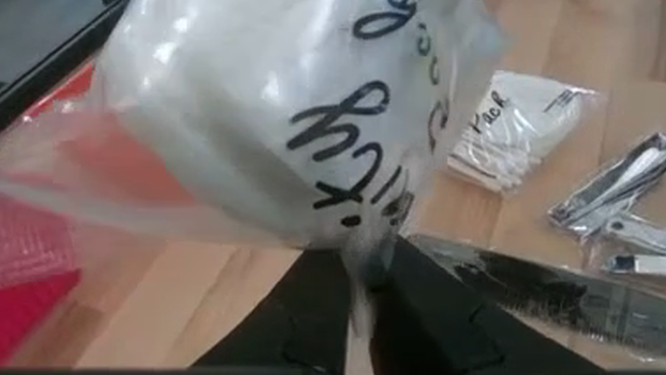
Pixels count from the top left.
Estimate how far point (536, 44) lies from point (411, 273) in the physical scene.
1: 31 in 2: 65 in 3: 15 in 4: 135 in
3
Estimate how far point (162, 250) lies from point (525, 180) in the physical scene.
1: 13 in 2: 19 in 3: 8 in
3
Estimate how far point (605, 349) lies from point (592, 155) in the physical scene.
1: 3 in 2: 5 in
2
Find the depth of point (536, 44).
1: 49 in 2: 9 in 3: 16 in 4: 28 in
3
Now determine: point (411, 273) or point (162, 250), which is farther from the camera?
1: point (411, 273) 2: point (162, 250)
2
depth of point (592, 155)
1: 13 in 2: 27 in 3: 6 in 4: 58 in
1
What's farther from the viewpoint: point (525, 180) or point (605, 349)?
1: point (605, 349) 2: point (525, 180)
2
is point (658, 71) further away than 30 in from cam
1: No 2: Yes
1
